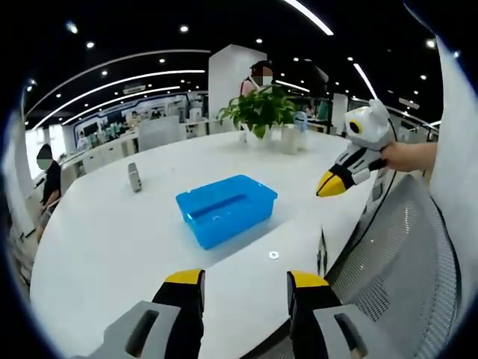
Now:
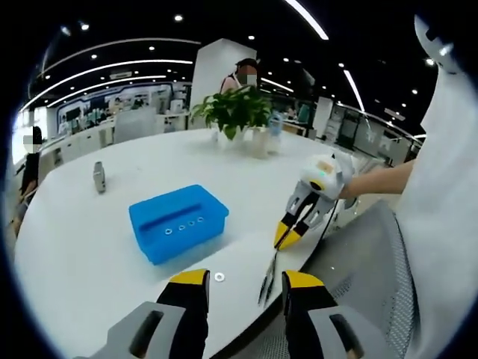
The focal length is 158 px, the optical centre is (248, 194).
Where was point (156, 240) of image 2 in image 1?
[206, 226]
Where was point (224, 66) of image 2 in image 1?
[237, 71]
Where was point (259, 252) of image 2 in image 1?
[307, 230]
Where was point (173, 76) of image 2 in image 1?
[187, 86]
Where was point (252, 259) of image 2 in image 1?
[302, 237]
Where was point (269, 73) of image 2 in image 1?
[282, 75]
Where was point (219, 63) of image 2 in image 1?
[233, 69]
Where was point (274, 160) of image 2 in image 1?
[303, 156]
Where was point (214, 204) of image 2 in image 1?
[261, 190]
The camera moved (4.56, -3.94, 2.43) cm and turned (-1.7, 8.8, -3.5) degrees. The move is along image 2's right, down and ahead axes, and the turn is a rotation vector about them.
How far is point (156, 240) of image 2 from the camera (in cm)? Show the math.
Same point in image 1: (206, 226)
Lens distortion: too large to triangulate
Depth ≈ 25.2 cm
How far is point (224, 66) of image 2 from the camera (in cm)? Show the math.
Same point in image 1: (237, 71)
Lens distortion: too large to triangulate
Depth ≈ 228.8 cm
